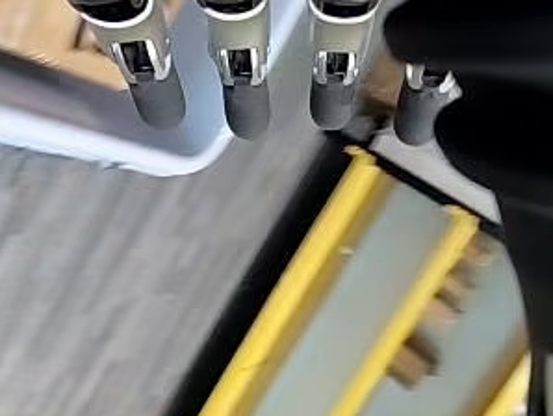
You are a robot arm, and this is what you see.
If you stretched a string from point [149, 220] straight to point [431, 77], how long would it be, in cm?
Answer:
109.8 cm
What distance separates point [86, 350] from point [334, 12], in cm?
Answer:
126.5 cm
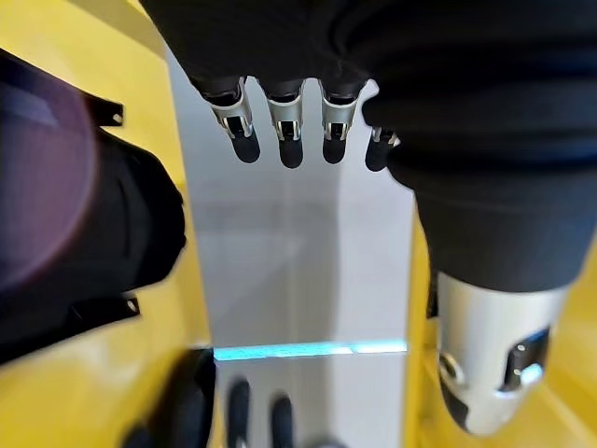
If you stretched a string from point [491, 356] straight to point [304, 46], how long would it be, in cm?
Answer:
8.0 cm
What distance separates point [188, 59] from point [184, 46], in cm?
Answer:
0.5 cm
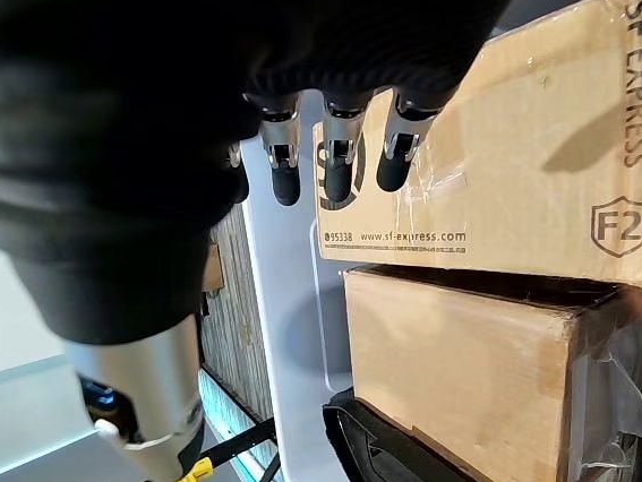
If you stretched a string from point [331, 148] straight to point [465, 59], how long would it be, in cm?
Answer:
7.5 cm
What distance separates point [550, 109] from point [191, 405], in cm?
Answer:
23.1 cm
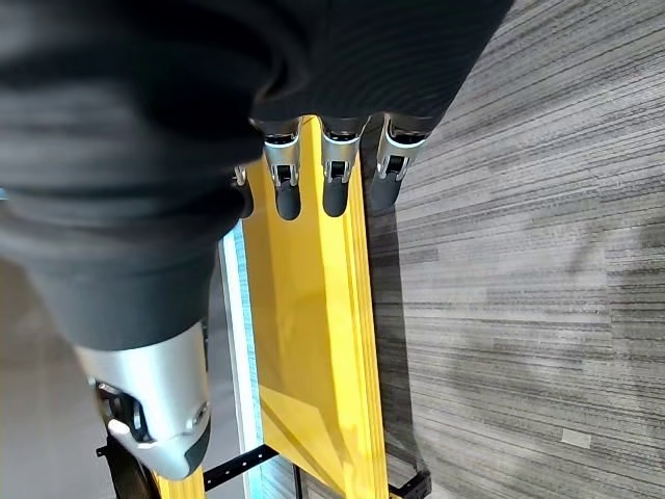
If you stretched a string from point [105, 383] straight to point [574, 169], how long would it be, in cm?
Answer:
60.1 cm
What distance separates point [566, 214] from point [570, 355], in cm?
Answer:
21.3 cm
